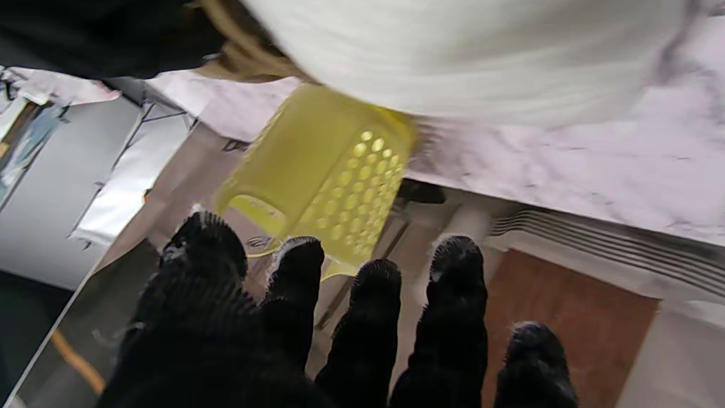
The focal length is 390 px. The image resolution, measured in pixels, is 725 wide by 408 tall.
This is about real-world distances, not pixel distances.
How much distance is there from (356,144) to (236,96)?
1.156ft

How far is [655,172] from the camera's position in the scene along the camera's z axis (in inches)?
12.92

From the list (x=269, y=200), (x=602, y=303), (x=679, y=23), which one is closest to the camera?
(x=679, y=23)

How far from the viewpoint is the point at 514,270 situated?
50.4 centimetres

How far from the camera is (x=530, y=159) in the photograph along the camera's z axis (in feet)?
1.313

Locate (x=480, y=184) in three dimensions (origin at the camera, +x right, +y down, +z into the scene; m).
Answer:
(0.151, -0.025, 0.518)

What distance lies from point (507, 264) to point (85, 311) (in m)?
0.965

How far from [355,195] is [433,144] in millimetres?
122

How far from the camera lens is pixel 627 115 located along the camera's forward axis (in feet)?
0.926

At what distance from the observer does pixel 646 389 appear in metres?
0.390

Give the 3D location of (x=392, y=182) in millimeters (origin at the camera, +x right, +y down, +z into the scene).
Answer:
(35, -26, 470)

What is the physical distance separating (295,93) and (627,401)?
1.518 ft

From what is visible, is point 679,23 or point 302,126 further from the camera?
point 302,126

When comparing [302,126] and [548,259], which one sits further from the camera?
[548,259]

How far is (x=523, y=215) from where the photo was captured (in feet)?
1.764

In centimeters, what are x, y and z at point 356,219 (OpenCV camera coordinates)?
(-0.8, 1.7, 42.7)

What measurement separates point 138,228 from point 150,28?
0.947 m

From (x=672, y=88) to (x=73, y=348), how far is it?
3.741 ft

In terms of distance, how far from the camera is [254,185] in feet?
1.273

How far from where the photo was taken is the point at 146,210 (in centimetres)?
99.1

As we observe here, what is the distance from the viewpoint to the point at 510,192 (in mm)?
495

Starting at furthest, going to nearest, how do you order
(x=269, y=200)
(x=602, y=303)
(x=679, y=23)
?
(x=602, y=303) → (x=269, y=200) → (x=679, y=23)
